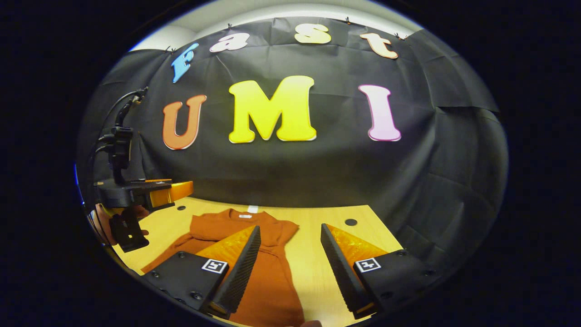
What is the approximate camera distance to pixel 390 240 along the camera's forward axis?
0.368m

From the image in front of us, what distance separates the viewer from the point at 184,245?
12.79 inches

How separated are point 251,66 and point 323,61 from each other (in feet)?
1.086

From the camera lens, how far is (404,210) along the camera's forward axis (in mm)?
625

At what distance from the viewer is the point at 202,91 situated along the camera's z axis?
51.7 cm

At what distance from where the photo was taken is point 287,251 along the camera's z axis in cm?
39.1

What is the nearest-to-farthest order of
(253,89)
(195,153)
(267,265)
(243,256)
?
(243,256) → (267,265) → (253,89) → (195,153)

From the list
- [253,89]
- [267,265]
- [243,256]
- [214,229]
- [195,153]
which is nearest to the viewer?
[243,256]

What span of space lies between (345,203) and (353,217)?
0.338 ft

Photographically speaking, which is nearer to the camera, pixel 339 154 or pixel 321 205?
pixel 339 154

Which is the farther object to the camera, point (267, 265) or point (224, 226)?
point (224, 226)

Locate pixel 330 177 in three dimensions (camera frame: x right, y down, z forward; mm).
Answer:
(162, 48, 591)

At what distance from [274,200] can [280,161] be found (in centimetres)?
22.5

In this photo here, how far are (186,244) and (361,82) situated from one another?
1007mm

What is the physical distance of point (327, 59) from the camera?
0.490 meters

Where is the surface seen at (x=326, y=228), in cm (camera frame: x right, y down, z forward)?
(3.5, 6.9, 12.9)

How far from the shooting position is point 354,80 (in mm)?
497

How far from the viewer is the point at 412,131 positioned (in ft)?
1.665

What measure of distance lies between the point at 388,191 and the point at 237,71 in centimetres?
98.1

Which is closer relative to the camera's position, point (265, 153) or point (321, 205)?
point (265, 153)

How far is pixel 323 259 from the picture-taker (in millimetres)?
347

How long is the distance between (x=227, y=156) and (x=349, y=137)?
0.504 metres

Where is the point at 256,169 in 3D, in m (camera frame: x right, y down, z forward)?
(-0.142, 0.011, 0.580)
